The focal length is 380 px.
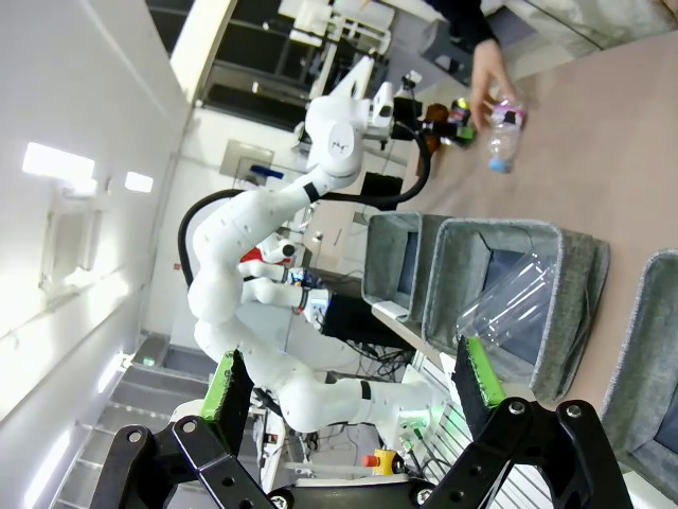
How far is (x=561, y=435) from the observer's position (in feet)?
0.290

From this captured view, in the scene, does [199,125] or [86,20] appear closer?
[86,20]

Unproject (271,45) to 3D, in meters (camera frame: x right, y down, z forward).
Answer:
(-1.146, -3.687, 5.807)

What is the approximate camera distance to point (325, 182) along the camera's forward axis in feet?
2.724

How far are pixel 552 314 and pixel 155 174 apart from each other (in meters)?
5.277

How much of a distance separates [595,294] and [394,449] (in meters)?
0.749

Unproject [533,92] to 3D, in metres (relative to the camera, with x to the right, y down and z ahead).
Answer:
(0.359, -0.314, 0.608)

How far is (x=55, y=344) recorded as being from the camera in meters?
2.427

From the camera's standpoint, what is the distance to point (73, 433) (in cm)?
273.4

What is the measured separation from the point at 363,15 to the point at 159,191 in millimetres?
3918

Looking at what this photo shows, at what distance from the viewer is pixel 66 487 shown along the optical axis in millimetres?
2074

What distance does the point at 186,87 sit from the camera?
5.199 meters

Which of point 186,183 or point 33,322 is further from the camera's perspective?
point 186,183

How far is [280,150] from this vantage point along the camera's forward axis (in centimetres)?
634.9

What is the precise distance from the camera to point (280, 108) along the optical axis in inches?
244.86

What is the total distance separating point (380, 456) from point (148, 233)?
5.095m

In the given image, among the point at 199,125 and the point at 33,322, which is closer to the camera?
the point at 33,322

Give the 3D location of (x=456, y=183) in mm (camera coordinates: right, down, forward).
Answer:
(262, -176, 833)

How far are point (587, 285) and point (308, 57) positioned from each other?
673.4 centimetres

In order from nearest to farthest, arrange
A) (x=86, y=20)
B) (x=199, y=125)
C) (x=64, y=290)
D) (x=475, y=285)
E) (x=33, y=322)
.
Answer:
(x=475, y=285)
(x=86, y=20)
(x=33, y=322)
(x=64, y=290)
(x=199, y=125)

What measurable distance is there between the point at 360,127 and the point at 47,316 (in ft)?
8.845

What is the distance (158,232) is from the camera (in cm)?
577.3

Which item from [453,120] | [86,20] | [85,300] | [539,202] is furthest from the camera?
[85,300]
